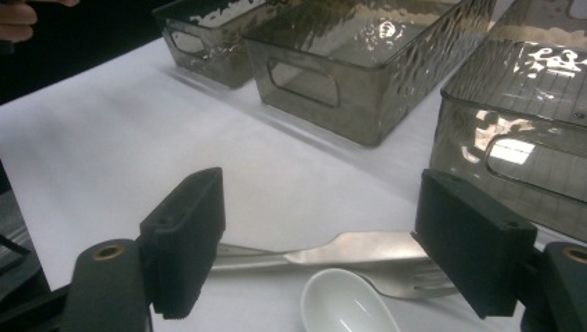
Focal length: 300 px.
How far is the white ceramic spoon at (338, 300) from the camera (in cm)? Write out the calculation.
True size ≈ 4.3 cm
Opposite edges: (301, 300), (381, 300)
Size in pixels = 381 − 301 = 80 px
Distance = focal length × true size / size in pixels = 300 × 4.3 / 80 = 16.1 cm
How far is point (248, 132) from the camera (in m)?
0.31
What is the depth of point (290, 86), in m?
0.30
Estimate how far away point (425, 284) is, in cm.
17.2
